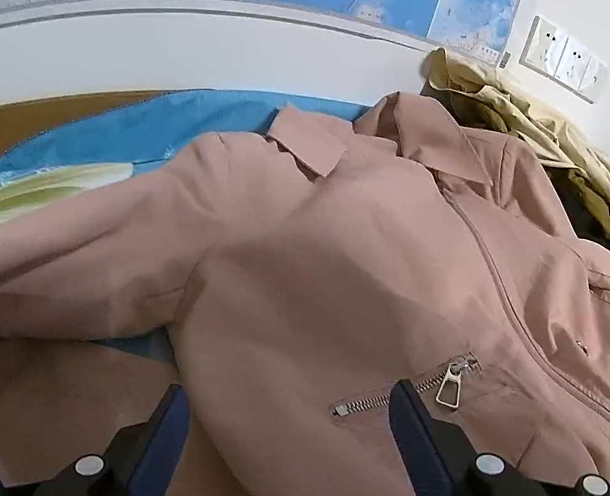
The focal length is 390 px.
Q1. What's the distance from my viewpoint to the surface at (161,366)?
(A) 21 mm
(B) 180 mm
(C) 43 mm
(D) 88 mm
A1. B

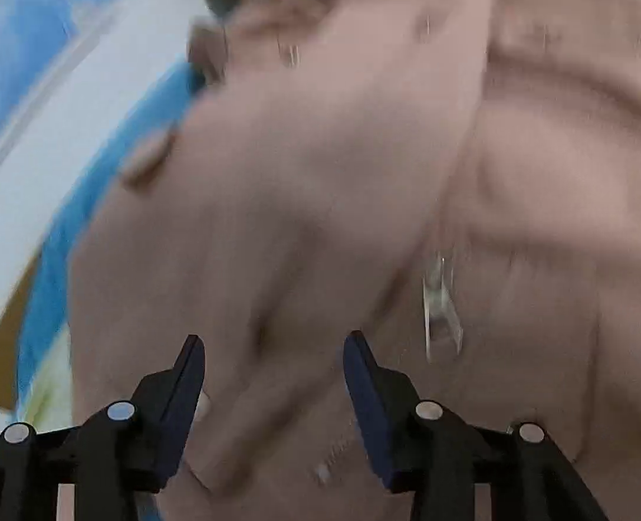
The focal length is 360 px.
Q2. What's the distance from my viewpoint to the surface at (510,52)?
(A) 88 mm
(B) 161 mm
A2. B

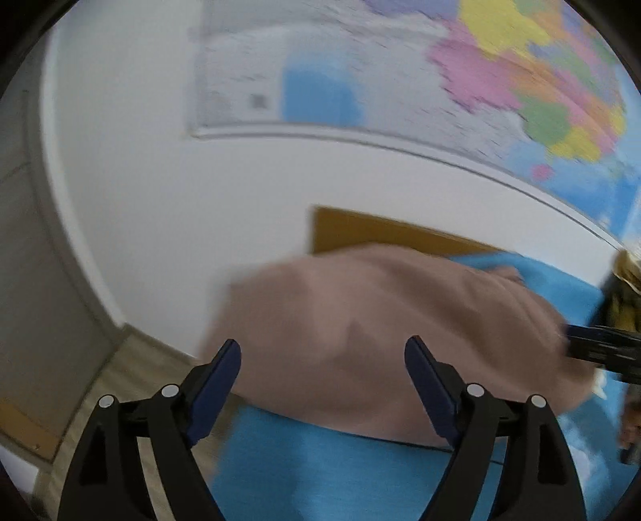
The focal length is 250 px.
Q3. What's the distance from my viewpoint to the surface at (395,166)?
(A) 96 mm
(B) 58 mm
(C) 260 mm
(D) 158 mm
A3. C

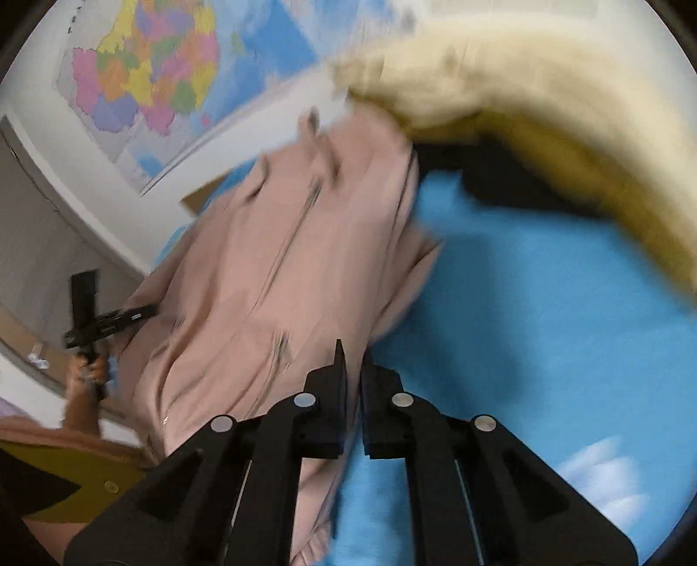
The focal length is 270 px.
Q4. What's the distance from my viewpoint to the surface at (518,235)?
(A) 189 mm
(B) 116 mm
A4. A

